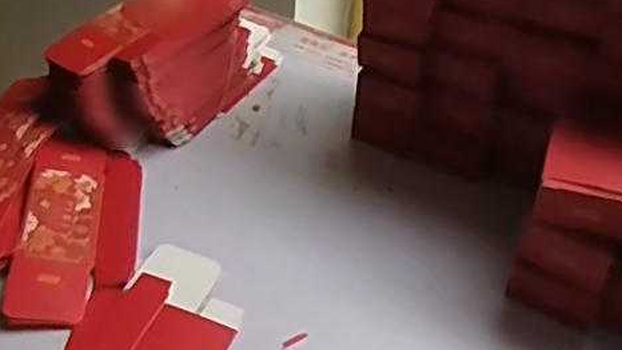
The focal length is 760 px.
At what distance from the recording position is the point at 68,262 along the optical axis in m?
0.496

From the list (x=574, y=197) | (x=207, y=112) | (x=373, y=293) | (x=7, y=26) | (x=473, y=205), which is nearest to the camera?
(x=574, y=197)

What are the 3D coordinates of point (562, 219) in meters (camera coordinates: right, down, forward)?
(0.142, 0.025, 0.454)

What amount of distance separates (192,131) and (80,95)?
9.7 centimetres

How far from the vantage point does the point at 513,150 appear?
554mm

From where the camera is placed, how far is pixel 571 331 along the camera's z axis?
48.5cm

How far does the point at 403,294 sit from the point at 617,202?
0.454ft

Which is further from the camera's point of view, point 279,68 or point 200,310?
point 279,68

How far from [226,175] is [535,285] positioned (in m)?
0.230

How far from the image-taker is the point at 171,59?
0.581m

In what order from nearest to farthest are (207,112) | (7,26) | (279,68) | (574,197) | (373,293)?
(574,197)
(373,293)
(207,112)
(279,68)
(7,26)

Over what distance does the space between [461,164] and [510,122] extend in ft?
0.160

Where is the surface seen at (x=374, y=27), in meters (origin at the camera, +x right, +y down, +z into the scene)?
(0.046, -0.109, 0.566)

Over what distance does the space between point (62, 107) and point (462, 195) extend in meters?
0.308

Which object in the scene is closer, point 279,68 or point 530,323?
point 530,323

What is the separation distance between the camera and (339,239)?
0.531 meters

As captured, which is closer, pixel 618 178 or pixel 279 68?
pixel 618 178

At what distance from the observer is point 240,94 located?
659 mm

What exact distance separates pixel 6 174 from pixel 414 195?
0.299m

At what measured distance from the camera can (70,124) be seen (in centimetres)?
57.2

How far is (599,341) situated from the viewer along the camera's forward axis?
0.480 meters

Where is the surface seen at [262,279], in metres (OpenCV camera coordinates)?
(-0.032, 0.068, 0.496)

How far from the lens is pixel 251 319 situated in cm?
47.0
